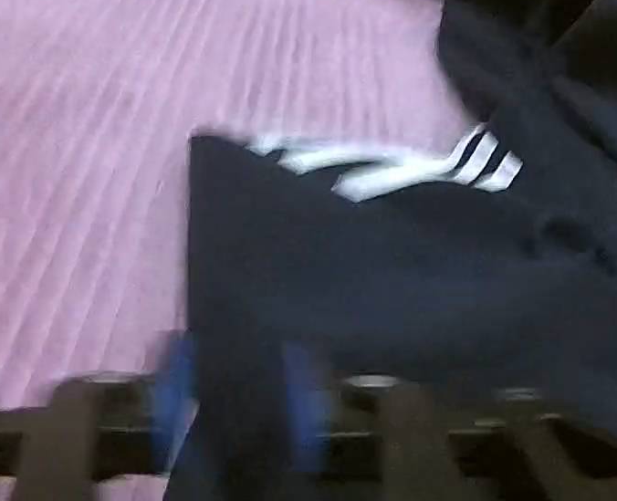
the spot at pixel (469, 209) depth estimate - 0.302 m.
can see the dark navy hoodie - 1.
distance camera to the spot at pixel (111, 20) - 0.383 m.
